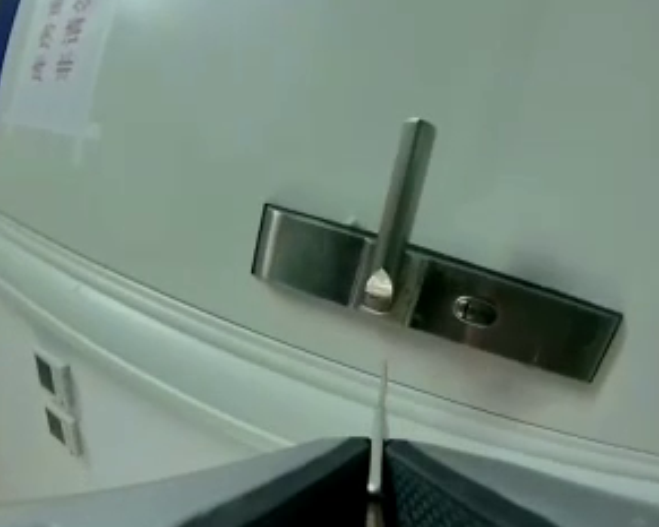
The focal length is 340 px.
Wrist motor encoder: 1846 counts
How far is the keyhole near [472, 308] to pixel [515, 132] (centimeters)? Roughly is fine. Just the number. Answer: 14
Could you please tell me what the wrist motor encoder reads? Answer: 1846 counts
Need depth of pixel [209, 102] from the camera. Use centimeters. Roughly is fine. Just the number. Answer: 31
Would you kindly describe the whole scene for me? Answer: A pale door with a metal handle on a rectangular plate fills most of the tilted view, with a white frame and wall beside it. Two small switch-like fittings are on the wall at the left, and a paper with reddish writing is at the upper left. The dark tips of a gripper, with a thin pointed piece between them, reach in from the bottom edge.
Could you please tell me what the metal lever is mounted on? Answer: The lever is mounted on a rectangular metal plate fixed to the pale door.
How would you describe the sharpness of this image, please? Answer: Somewhat soft and slightly blurry.
Pixel [184, 10] is how far from the camera (centimeters)? Roughly is fine. Just the number. Answer: 30
